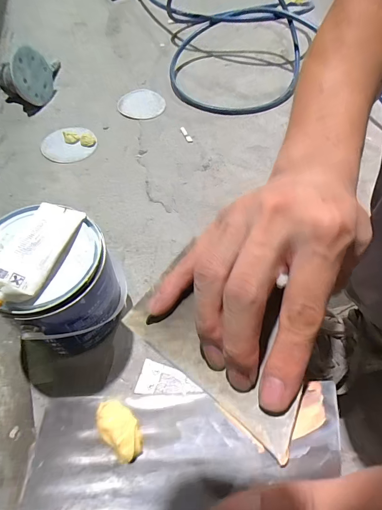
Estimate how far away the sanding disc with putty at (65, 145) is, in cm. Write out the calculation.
Opposite edges: (40, 149), (97, 142)
True size ≈ 12.6 cm
Size in the image = √((97 − 40)² + (149 − 142)²) = 57 px
Focal length ≈ 330 px
Distance = focal length × true size / size in the image = 330 × 12.6 / 57 = 72.9 cm
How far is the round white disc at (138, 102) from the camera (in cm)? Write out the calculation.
Opposite edges: (117, 104), (166, 104)
True size ≈ 12.2 cm
Size in the image = 166 − 117 = 49 px
Distance = focal length × true size / size in the image = 330 × 12.2 / 49 = 82.2 cm
